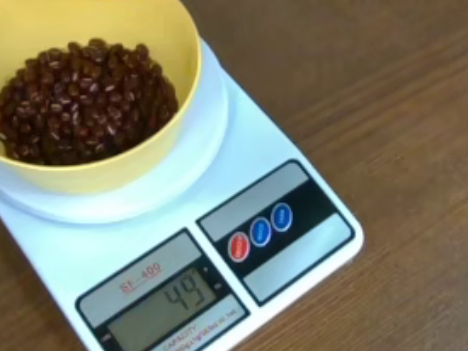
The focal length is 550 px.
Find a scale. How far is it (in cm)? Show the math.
Position in the image: (176, 258)
Edges: (47, 283), (274, 124)
Size in pixels = √((274 - 47)² + (283 - 124)²) = 277 px
Actual size ≈ 15.1 cm
Distance from the camera = focal length × actual size / size in pixels = 550 × 15.1 / 277 = 30.0 cm
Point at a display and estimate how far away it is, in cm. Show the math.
Position in the image: (184, 295)
Edges: (119, 342), (203, 281)
Size in pixels = √((203 - 119)² + (342 - 281)²) = 104 px
Actual size ≈ 5.1 cm
Distance from the camera = focal length × actual size / size in pixels = 550 × 5.1 / 104 = 27.0 cm
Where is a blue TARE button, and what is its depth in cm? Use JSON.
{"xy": [283, 212], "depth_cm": 29.8}
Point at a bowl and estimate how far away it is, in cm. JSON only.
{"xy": [21, 19], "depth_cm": 28.1}
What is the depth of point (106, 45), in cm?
30.5
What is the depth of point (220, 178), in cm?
30.0
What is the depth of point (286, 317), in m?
0.29
